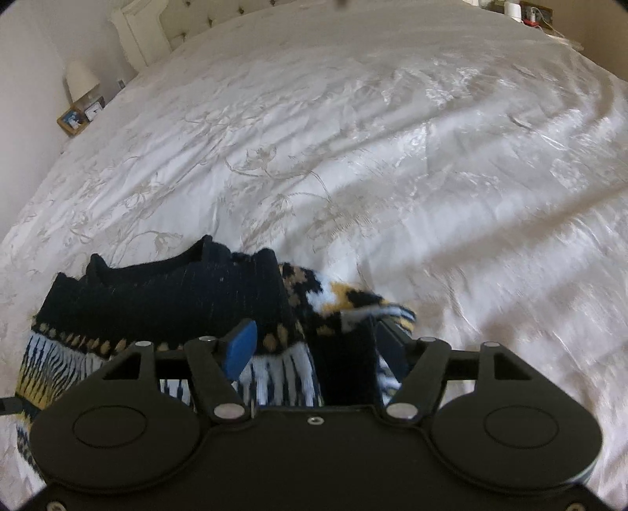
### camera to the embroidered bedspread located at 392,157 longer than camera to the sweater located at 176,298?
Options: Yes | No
Yes

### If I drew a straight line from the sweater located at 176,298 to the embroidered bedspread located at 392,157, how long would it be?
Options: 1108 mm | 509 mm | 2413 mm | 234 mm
234 mm

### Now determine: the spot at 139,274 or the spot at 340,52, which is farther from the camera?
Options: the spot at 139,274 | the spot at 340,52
the spot at 340,52

